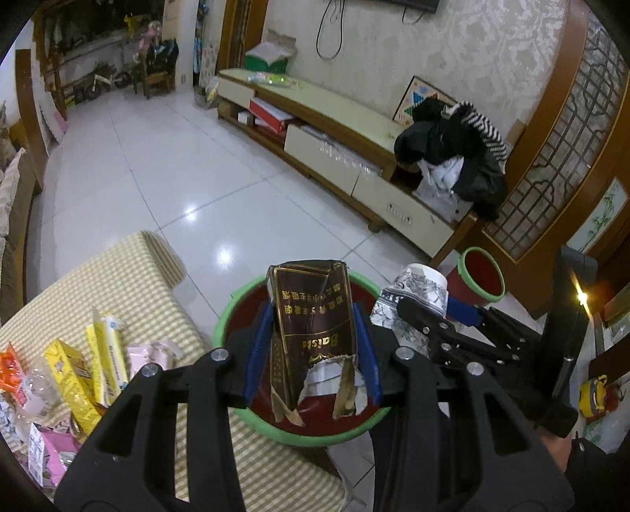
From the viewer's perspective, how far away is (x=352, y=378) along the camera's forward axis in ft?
0.344

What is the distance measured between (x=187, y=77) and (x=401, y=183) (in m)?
2.780

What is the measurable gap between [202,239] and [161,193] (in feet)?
1.329

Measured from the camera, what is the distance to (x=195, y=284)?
0.782 metres

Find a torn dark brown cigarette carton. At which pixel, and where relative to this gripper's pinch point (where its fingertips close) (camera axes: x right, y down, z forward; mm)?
(311, 319), offset (-1, 2, -11)

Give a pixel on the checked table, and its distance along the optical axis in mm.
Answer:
(130, 275), 291 mm

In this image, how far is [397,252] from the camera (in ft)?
3.564

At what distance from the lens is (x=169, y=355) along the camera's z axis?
0.741 ft

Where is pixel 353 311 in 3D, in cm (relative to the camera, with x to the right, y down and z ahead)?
(2.0, 3.2, 11.7)

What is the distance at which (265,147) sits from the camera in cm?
142.5

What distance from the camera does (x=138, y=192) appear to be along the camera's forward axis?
3.261 feet

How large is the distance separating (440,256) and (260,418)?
963 mm

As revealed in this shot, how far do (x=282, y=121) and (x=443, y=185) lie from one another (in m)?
0.856

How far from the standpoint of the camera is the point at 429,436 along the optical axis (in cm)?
4.1

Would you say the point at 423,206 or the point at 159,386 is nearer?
the point at 159,386

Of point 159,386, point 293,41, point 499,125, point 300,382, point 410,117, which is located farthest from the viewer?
point 293,41

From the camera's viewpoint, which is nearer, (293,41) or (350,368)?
(350,368)

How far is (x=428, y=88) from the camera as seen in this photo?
90.7cm

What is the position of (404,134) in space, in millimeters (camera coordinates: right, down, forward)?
(323, -404, 762)
